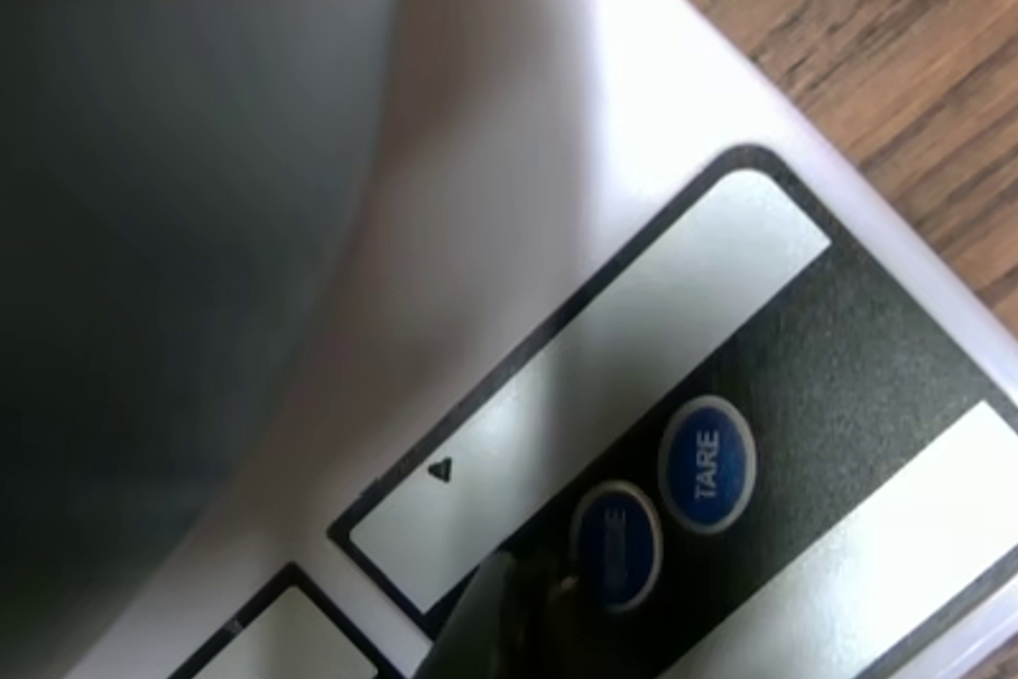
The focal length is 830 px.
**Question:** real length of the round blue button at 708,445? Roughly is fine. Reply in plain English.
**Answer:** I make the round blue button at 708,445 about 16 millimeters.

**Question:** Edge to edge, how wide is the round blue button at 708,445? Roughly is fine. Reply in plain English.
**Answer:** About 11 millimeters.

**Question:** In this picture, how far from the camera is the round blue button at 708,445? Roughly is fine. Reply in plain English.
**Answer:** It's about 94 millimeters away.

